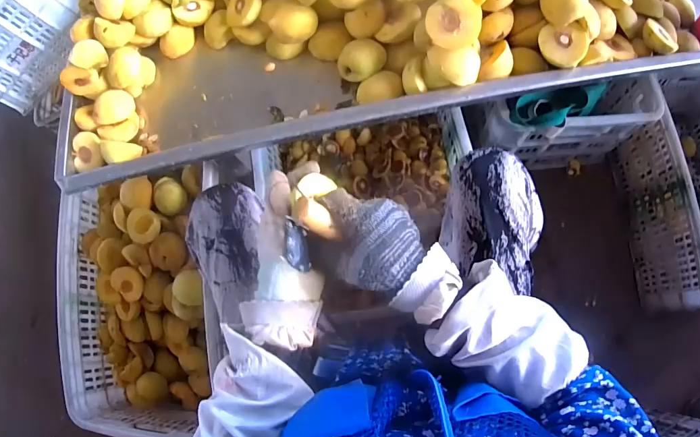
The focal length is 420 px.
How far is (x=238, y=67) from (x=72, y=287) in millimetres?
535

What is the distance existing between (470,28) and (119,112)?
48.0cm

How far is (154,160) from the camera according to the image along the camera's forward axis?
470 millimetres

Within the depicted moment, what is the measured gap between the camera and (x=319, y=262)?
1.262 feet

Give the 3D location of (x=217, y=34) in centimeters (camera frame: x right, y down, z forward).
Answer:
(-20.2, -26.3, 54.7)

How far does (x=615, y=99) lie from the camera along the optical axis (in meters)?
0.746

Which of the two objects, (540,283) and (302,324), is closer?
(302,324)

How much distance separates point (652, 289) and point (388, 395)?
2.497ft

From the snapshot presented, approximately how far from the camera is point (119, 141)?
50.5 centimetres

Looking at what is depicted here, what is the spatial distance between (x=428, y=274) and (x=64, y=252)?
69.0 centimetres

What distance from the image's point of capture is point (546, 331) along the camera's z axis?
0.335 meters

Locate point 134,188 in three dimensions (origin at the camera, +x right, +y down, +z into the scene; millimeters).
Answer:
(-379, -41, 658)

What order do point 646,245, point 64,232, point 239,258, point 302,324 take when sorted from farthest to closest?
point 646,245
point 64,232
point 239,258
point 302,324

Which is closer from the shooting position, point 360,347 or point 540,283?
point 360,347

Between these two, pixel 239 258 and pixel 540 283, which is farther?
pixel 540 283

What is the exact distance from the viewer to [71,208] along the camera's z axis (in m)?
0.694

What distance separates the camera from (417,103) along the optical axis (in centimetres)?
46.4

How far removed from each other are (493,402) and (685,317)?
808 millimetres

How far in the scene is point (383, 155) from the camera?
0.749 metres

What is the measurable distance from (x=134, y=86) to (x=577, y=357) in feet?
2.148

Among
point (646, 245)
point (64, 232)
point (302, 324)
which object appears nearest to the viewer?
point (302, 324)

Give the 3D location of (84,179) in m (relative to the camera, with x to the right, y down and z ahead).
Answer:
(-0.362, -0.039, 0.479)

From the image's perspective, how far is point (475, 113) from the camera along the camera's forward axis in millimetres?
798
